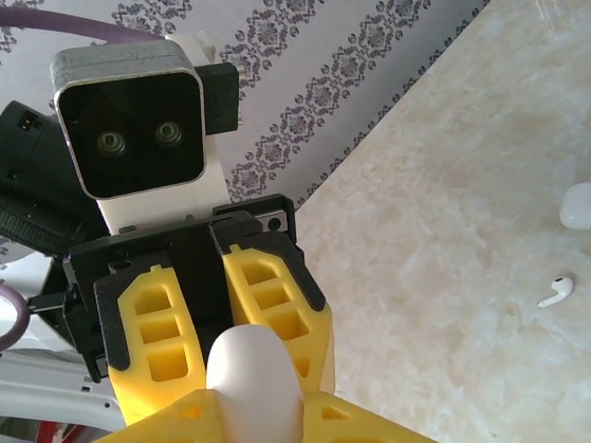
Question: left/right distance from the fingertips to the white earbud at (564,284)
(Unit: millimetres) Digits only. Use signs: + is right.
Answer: 257

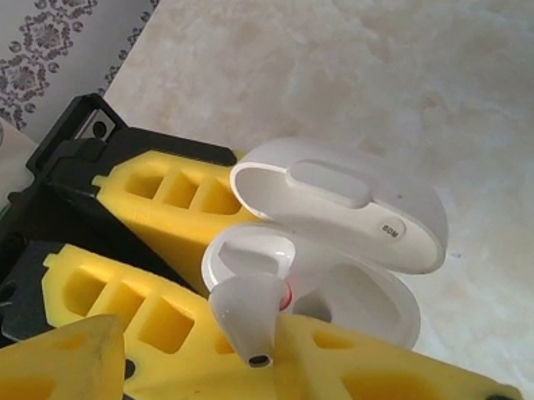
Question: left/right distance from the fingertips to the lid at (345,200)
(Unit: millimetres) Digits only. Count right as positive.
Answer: 27

